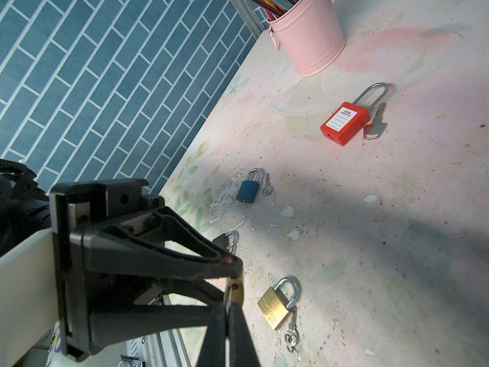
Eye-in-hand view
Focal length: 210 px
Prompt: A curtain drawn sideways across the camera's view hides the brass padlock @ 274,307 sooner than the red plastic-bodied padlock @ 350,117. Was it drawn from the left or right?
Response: left

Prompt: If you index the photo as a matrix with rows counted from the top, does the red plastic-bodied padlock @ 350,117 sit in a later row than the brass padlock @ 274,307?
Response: no

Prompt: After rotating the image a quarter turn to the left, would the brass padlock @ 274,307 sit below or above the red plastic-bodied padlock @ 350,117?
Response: below

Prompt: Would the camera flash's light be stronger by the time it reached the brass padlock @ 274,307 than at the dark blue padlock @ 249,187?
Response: yes

